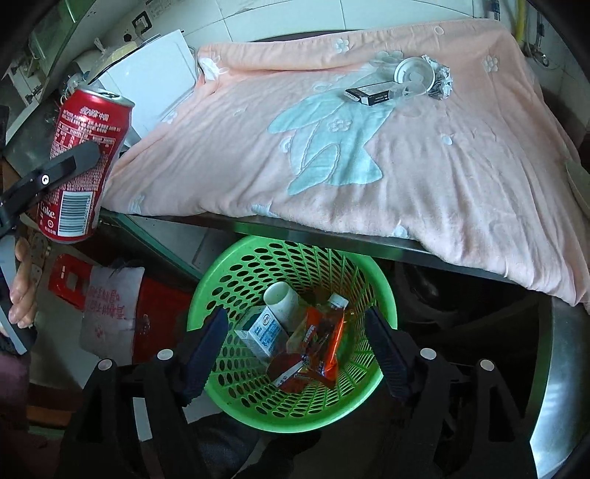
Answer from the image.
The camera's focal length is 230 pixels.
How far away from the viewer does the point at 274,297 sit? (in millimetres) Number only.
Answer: 395
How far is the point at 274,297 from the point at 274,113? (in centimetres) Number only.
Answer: 33.6
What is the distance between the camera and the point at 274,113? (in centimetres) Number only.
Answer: 36.1
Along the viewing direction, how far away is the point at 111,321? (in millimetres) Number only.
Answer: 441
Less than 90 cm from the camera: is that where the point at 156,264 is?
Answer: Yes.
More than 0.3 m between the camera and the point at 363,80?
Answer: Yes.
